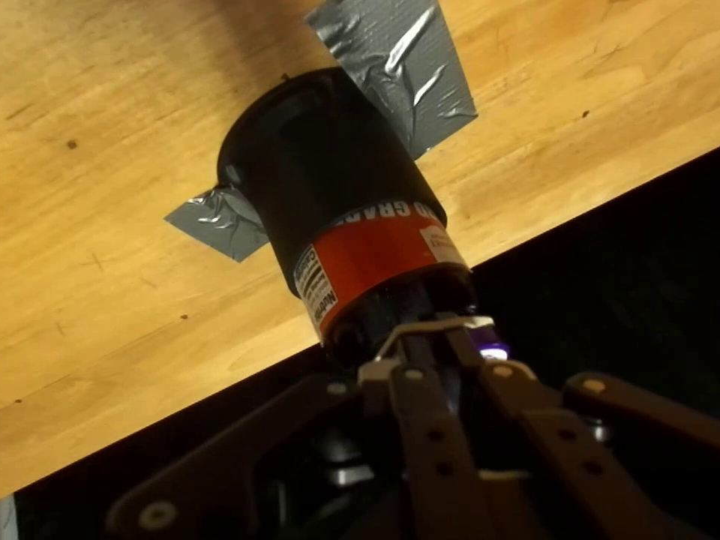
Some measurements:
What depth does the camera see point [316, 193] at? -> 23.1 centimetres.
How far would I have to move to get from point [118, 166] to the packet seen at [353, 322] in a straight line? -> Can't see any packet.
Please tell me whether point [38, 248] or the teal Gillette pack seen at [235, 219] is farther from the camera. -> No teal Gillette pack in this image.
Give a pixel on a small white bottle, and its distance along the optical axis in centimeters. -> Not in this picture.
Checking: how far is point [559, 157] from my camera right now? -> 39.9 centimetres.
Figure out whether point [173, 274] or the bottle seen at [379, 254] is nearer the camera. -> The bottle seen at [379, 254].
